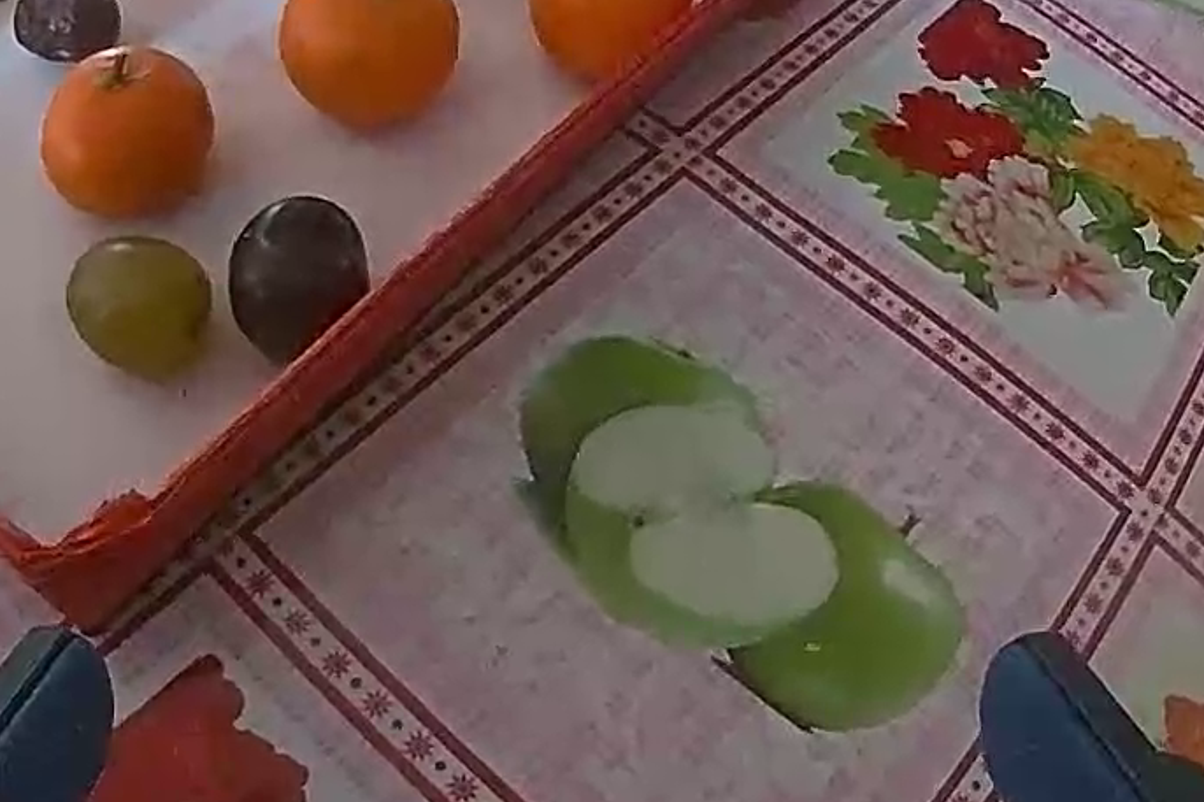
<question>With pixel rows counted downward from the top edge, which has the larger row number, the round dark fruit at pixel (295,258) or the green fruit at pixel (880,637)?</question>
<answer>The green fruit.</answer>
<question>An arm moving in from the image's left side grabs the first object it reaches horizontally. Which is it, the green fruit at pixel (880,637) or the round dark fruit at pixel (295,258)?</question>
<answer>The round dark fruit.</answer>
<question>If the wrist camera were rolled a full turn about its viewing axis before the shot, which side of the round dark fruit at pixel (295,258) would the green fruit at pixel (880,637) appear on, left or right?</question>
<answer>Right.</answer>
